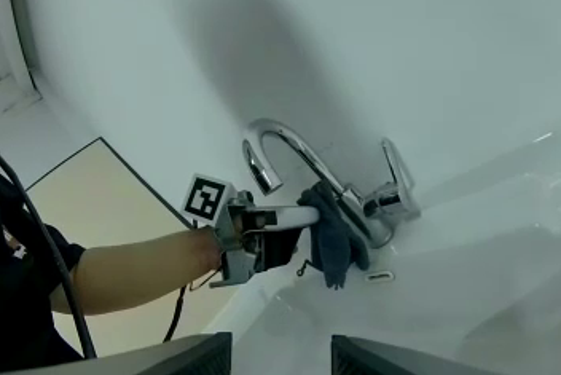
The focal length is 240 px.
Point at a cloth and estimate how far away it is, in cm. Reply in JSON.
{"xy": [332, 235], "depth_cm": 31.9}
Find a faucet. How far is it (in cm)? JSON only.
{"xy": [311, 160], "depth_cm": 34.1}
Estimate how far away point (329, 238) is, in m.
0.32
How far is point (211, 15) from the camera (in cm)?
33.7
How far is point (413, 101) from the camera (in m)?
0.27
